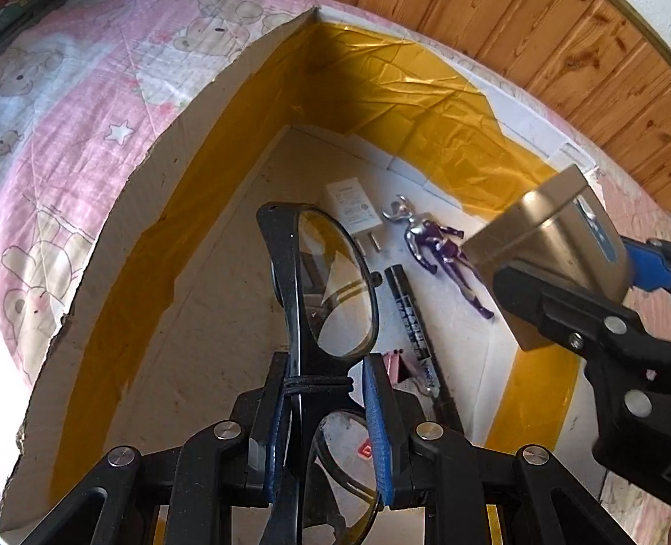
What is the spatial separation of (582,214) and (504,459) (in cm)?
8.3

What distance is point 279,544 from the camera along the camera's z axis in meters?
0.083

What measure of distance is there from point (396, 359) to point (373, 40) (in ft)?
0.646

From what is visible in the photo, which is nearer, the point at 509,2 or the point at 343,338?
the point at 343,338

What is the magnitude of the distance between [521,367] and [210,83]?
24.3 cm

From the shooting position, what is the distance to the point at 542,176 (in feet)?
0.740

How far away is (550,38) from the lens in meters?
0.335

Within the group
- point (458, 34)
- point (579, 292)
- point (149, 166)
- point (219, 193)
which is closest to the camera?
point (579, 292)

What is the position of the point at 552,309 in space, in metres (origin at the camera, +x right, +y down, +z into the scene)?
(0.065, 0.011, 0.091)

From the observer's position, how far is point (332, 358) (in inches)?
4.60

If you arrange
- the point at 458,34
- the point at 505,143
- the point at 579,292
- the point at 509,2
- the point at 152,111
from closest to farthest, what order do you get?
the point at 579,292 → the point at 505,143 → the point at 152,111 → the point at 509,2 → the point at 458,34

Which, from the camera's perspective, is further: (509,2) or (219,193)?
(509,2)

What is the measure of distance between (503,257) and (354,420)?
0.242ft

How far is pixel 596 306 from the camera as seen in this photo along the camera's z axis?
8.0 cm

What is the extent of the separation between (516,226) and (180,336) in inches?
7.49

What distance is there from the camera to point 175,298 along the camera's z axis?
0.193 m

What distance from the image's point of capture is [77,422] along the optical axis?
0.362 feet

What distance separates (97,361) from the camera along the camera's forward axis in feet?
0.397

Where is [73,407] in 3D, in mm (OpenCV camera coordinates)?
(-104, 55, 105)

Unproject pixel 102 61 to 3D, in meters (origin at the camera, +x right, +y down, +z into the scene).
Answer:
(-0.240, -0.221, 0.260)

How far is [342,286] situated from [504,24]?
0.451 m

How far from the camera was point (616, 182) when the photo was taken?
0.425 metres
